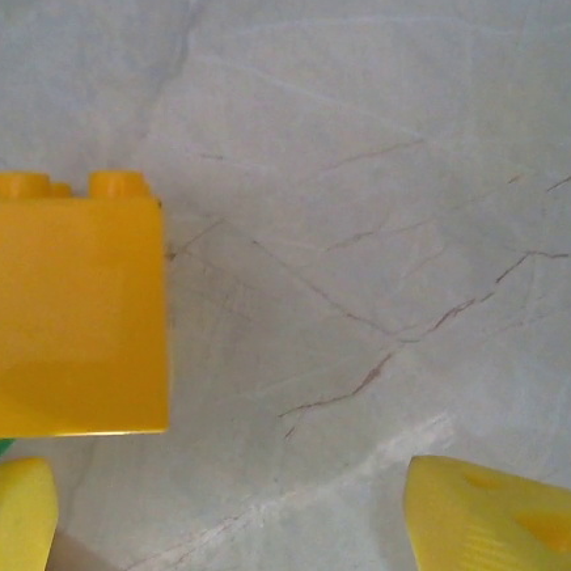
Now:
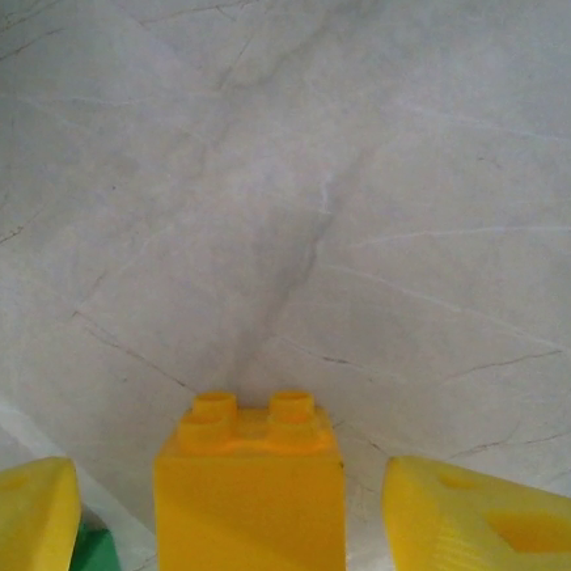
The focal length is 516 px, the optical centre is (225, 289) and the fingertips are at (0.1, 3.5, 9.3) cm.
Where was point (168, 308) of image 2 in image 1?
[33, 106]
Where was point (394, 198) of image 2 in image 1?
out of view
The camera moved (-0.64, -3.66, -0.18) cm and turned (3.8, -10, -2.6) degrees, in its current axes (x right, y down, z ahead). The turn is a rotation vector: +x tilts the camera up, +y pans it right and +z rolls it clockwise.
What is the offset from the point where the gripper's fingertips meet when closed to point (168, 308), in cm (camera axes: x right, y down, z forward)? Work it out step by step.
Match in image 1: (33, 106)
Lens distortion: small
Without the rotation = (33, 106) rotated by (-3.8, 10, 2.6) degrees = (140, 145)
Disparity in y = 145 - 308 = -163 px
Pixels from centre = 145 - 289 = -144 px
Depth = (focal length · move down - pixels from centre · move ahead) / disparity = (516 · (-3.66) - (-144) · (-0.18)) / (-163) = (-1888.56 - 25.92) / (-163) = -1914.48 / (-163) = 11.7 cm
Right of the camera = (x - centre x) · depth / focal length = (168 - 225) · 11.7 / 516 = -1.3 cm
Down from the camera = (y - centre y) · depth / focal length = (308 - 289) · 11.7 / 516 = 0.4 cm
Offset = (right, down, depth) - fingertips = (-1.3, 0.4, 11.7) - (0.1, 3.5, 9.3) = (-1.4, -3.1, 2.4) cm
Would closing now pinch that exact spot? no
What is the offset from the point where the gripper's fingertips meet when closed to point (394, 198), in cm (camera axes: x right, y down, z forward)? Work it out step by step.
Match in image 1: out of view, so can't triangulate
Depth by eye ≈ 11.0 cm
Right of the camera = (x - centre x) · depth / focal length = (394 - 225) · 11.0 / 516 = 3.6 cm
Down from the camera = (y - centre y) · depth / focal length = (198 - 289) · 11.0 / 516 = -1.9 cm
Offset = (right, down, depth) - fingertips = (3.6, -1.9, 11.0) - (0.1, 3.5, 9.3) = (3.5, -5.4, 1.7) cm
Would closing now pinch that exact spot? no
